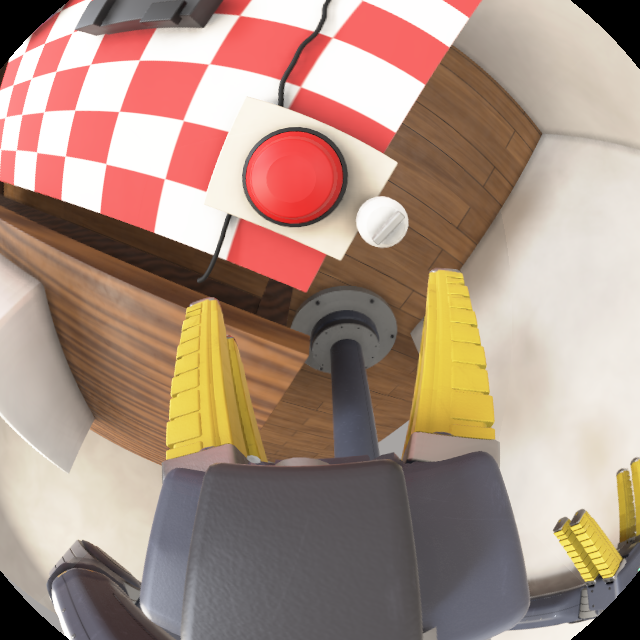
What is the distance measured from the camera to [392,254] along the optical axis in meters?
1.00

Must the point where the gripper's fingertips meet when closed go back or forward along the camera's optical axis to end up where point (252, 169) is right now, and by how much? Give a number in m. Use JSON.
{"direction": "forward", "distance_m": 0.022}

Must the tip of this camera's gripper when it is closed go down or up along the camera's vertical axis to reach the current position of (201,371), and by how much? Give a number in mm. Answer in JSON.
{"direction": "down", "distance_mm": 25}

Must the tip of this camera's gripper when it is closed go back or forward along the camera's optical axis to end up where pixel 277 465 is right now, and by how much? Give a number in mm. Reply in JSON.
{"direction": "back", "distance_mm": 112}

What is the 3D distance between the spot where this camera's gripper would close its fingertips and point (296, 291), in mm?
978

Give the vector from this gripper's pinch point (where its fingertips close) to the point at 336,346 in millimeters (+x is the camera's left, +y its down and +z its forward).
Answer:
(-70, 122, 931)

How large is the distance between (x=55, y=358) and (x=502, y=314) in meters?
1.42

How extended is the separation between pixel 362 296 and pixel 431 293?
0.98m

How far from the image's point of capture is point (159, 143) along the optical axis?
0.19 meters

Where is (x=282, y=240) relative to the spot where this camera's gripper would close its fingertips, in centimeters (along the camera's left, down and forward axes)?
(4.7, -8.8, 12.8)

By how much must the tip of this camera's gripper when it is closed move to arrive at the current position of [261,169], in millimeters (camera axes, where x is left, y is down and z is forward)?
(50, -116, 21)

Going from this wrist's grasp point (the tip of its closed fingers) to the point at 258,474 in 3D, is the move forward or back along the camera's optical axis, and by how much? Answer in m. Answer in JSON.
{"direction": "back", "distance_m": 0.116}

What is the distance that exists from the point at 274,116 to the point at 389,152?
2.612 feet

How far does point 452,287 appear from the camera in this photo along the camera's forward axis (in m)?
0.11

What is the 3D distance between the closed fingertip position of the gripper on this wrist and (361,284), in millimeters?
973

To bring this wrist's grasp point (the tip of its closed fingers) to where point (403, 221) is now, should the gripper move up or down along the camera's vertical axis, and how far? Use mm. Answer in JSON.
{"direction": "up", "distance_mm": 82}

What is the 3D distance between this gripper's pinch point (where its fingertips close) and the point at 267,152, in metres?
0.14

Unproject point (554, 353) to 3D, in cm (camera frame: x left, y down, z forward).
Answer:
(-69.4, 9.9, 48.4)

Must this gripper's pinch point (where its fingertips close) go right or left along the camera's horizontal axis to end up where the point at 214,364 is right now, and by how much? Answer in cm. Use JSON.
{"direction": "left", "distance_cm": 4.5}

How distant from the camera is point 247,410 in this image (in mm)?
106
